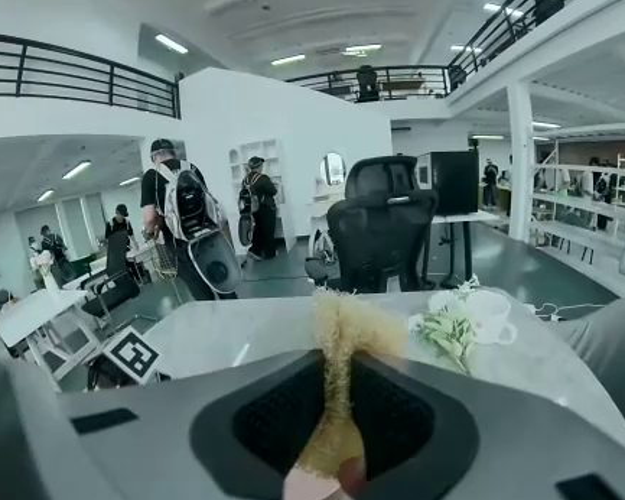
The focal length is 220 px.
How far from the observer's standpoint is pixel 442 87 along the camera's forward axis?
11.900 ft

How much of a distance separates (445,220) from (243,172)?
10.503ft

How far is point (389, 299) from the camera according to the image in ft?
2.049

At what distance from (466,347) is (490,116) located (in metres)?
5.561

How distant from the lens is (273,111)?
3.168 metres

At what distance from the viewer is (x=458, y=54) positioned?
2861 mm

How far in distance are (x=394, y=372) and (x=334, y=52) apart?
6.685 meters

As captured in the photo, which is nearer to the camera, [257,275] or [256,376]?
[256,376]

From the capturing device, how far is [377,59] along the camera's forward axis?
14.179 ft

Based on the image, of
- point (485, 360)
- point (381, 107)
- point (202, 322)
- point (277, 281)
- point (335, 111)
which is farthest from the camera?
point (381, 107)

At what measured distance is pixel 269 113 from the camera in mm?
3180

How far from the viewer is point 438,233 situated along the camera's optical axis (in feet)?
8.990

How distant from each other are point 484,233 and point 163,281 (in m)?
5.242

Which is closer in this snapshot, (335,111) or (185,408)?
(185,408)

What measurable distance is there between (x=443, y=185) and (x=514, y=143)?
2161mm

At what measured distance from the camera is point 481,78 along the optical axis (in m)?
2.269

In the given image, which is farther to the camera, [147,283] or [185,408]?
[147,283]

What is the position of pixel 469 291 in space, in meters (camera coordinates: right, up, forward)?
(0.345, -0.094, 0.404)

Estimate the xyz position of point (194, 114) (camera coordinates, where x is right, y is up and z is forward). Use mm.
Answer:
(-2145, 2345, 3279)

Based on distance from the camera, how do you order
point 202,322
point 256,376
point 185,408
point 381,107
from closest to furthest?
1. point 185,408
2. point 256,376
3. point 202,322
4. point 381,107

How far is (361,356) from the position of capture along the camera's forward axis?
0.321 feet

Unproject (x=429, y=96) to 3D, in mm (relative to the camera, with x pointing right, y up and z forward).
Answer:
(2518, 3441, 3774)

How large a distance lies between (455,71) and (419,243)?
5104mm
